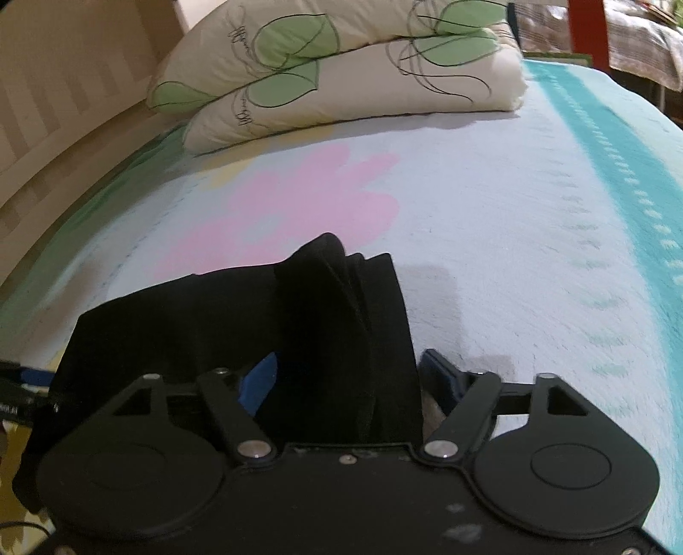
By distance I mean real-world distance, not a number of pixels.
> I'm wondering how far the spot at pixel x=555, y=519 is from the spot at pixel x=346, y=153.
about 14.7 inches
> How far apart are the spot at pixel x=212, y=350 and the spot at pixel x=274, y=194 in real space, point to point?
about 8.7 inches
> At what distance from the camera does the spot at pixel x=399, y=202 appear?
about 9.9 inches
